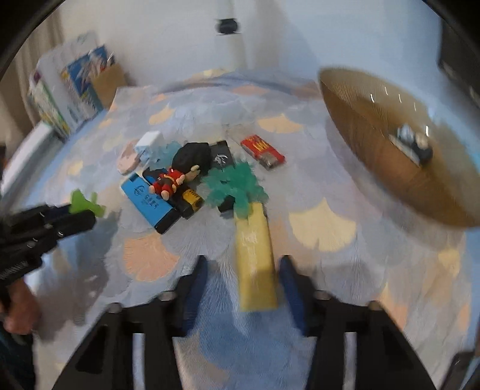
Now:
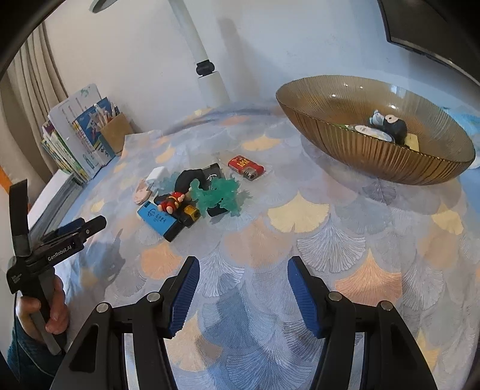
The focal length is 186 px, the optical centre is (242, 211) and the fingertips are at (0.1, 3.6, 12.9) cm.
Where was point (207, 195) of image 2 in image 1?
[215, 182]
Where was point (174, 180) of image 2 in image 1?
[171, 152]
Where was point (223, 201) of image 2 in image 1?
[235, 194]
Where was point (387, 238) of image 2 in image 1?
[402, 271]
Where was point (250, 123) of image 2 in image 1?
[268, 98]
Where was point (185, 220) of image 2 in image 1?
[184, 210]
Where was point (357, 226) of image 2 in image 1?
[380, 253]
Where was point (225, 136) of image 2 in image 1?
[238, 106]
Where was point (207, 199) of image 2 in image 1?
[214, 187]
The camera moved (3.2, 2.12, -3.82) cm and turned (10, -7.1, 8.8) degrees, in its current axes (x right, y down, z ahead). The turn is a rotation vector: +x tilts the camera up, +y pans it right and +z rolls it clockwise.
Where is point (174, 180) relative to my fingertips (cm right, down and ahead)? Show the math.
In image 1: (171, 152)
Lens distortion: small
Corrected for the turn = (171, 152) rotated by (-10, 7.1, -8.8) degrees = (193, 197)
Disparity in x = 193 - 174 = 19 px
Pixels from centre = 193 - 242 = -49 px
Depth = (focal length * move right - pixels from centre * move ahead) / disparity = (186 * 3.2 - (-49) * (-3.82)) / 19 = (595.2 - 187.18) / 19 = 408.02 / 19 = 21.5 cm
Right of the camera ~ -8.4 cm
Down from the camera ~ -3.8 cm
From the fingertips = (right, down, depth) - fingertips = (-8.4, -3.8, 21.5) - (0.1, 3.6, 12.9) = (-8.5, -7.4, 8.6) cm
Between the fingers? no
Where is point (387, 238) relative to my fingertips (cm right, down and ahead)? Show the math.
In image 1: (402, 271)
Lens distortion: too large to triangulate
Depth by eye ~ 11.7 cm
Right of the camera ~ 12.0 cm
Down from the camera ~ 2.2 cm
From the fingertips = (right, down, depth) - fingertips = (12.0, 2.2, 11.7) - (0.1, 3.6, 12.9) = (11.9, -1.4, -1.2) cm
Between the fingers? no
